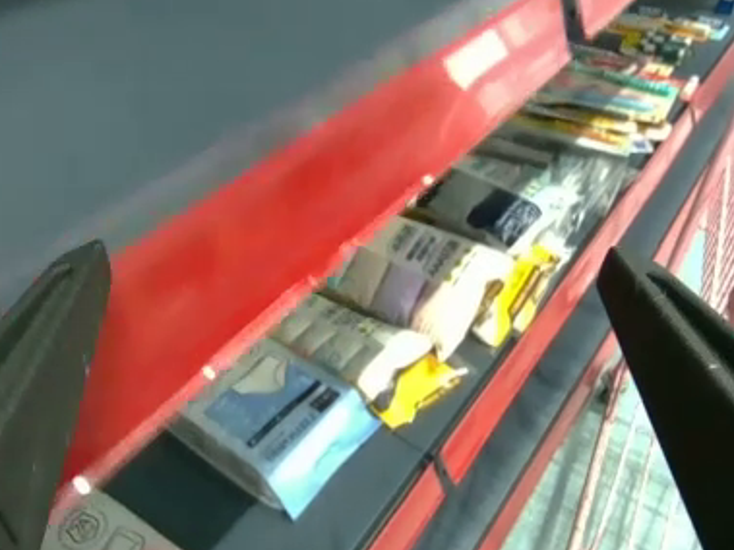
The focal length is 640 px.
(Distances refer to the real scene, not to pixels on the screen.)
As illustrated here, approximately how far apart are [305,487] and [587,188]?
53.5 cm

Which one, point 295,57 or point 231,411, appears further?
point 231,411

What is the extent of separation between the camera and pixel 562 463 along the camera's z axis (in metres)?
1.149

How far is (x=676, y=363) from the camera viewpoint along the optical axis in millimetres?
107

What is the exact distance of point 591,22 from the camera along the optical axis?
33.9 cm

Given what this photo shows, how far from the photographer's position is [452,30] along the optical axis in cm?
25.1

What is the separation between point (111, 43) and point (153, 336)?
0.139 meters

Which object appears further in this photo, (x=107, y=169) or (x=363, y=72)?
(x=363, y=72)

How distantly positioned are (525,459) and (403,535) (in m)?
0.516

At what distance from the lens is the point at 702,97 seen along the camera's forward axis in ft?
3.954

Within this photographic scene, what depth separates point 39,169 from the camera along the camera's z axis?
0.171m

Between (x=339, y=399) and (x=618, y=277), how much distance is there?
47.9 centimetres

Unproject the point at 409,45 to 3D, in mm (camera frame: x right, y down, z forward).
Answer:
(14, -82, 232)

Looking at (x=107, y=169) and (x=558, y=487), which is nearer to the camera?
(x=107, y=169)

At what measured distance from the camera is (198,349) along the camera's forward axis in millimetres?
164

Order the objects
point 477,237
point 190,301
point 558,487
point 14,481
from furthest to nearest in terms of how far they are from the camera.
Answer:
point 558,487 > point 477,237 > point 190,301 > point 14,481

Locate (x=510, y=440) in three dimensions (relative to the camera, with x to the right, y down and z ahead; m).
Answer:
(0.230, 0.271, 1.054)

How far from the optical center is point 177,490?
0.551 metres

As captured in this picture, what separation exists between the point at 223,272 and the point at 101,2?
0.172 meters

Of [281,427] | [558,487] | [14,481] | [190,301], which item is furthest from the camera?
[558,487]

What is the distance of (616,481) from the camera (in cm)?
110.6

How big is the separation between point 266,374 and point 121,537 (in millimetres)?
191

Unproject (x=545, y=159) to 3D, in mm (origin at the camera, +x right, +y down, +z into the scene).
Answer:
(232, -152, 869)
